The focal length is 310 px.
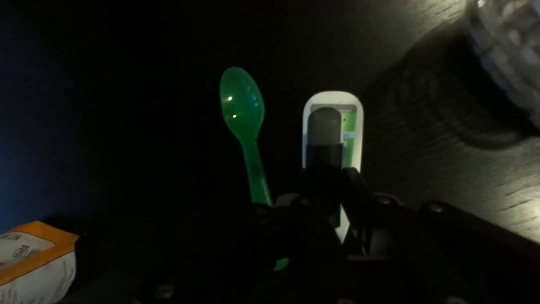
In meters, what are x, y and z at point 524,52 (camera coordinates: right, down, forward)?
(0.116, -0.047, 0.142)

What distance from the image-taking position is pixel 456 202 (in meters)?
0.207

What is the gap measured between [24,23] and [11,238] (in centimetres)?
18.9

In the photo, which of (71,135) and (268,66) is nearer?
(268,66)

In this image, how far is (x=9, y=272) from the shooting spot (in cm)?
21.6

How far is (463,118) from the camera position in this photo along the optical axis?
0.202 m

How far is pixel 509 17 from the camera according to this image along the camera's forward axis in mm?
145

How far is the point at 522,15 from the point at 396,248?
0.131 meters

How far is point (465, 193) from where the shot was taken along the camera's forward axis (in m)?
0.205

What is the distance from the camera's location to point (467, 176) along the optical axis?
20.3 centimetres

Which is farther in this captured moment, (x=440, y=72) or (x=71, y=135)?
(x=71, y=135)

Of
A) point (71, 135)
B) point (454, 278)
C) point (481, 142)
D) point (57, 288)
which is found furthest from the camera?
point (71, 135)

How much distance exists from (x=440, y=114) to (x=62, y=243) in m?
0.308

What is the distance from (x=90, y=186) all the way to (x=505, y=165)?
0.322m

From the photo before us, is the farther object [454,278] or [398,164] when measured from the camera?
[398,164]

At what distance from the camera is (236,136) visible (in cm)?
23.3

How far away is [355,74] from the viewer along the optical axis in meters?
0.217

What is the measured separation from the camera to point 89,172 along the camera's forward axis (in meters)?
0.276

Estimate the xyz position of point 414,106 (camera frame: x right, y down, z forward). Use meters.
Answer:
(0.097, -0.032, 0.209)

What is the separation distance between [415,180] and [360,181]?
84mm

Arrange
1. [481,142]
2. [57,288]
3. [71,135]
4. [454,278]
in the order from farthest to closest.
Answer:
[71,135], [57,288], [481,142], [454,278]

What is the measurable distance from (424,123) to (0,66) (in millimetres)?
368

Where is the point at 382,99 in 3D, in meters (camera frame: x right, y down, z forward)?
(0.076, -0.037, 0.214)
